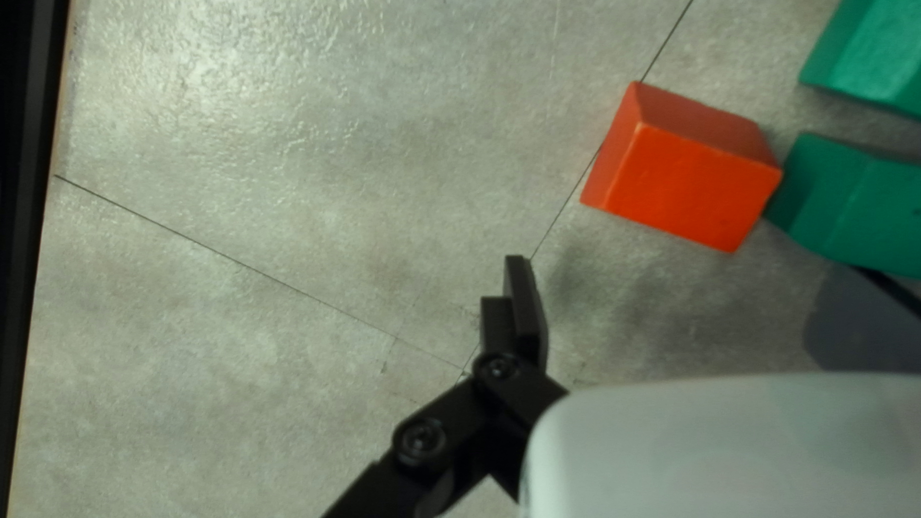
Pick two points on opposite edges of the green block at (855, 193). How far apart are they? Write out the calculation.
Real size: about 2.7 cm
Edges: (838, 260), (867, 150)
Apparent size = sqrt((867 - 838)^2 + (260 - 150)^2) = 114 px
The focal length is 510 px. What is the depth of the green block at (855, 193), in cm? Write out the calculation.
Distance = focal length * real size / apparent size = 510 * 2.7 / 114 = 12.1 cm
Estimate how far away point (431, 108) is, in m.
0.162
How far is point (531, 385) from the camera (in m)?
0.101
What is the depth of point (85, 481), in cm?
25.7
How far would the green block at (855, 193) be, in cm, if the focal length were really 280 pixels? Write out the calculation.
Distance = focal length * real size / apparent size = 280 * 2.7 / 114 = 6.6 cm
